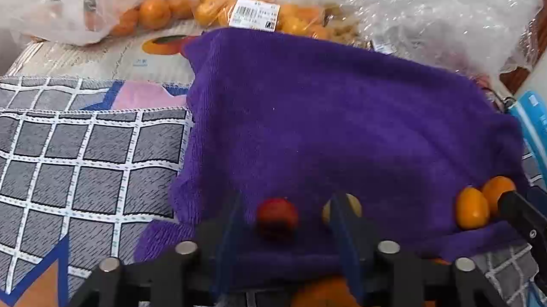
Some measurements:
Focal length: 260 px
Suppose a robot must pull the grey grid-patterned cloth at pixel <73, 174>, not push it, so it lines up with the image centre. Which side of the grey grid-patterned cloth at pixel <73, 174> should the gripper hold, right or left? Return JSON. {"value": "right"}
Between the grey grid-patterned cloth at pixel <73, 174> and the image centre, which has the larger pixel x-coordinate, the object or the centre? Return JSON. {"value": "the centre"}
